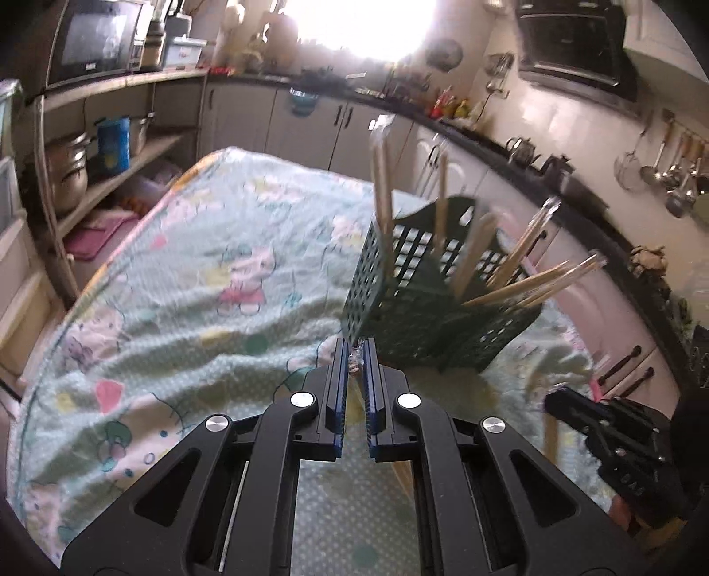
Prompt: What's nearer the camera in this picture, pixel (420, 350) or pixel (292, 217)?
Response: pixel (420, 350)

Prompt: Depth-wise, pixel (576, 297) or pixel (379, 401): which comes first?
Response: pixel (379, 401)

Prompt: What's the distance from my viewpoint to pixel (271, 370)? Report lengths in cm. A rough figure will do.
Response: 22 centimetres

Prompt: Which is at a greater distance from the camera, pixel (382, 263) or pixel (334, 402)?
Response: pixel (382, 263)

